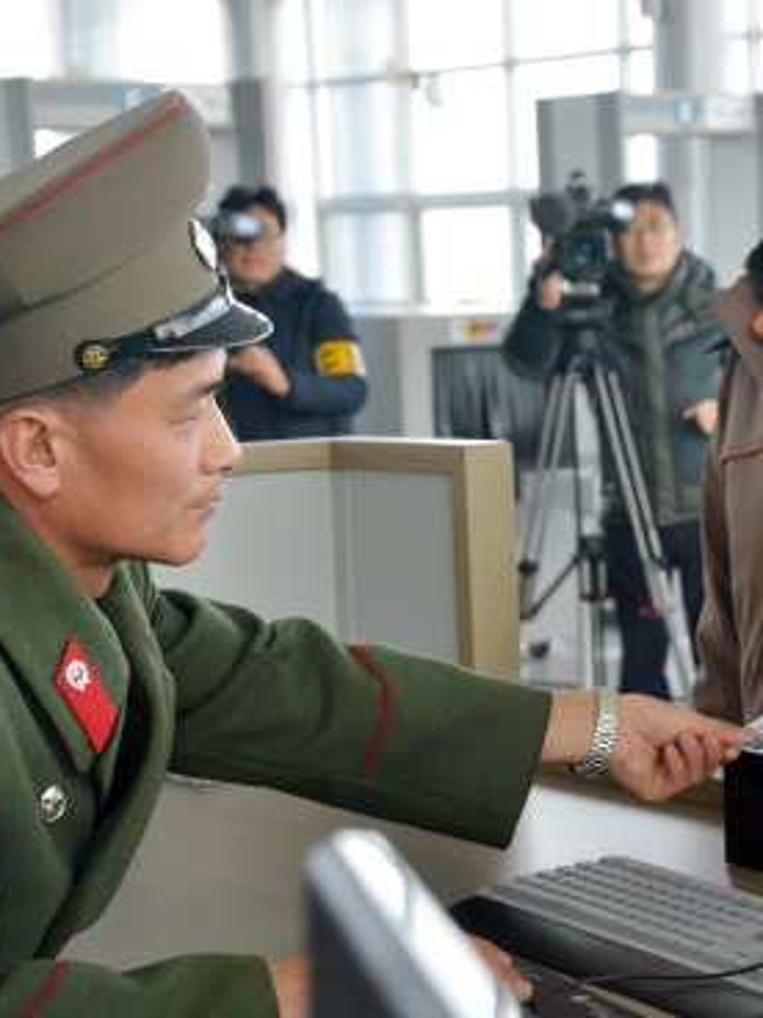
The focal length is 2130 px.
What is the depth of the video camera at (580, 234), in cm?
475.0
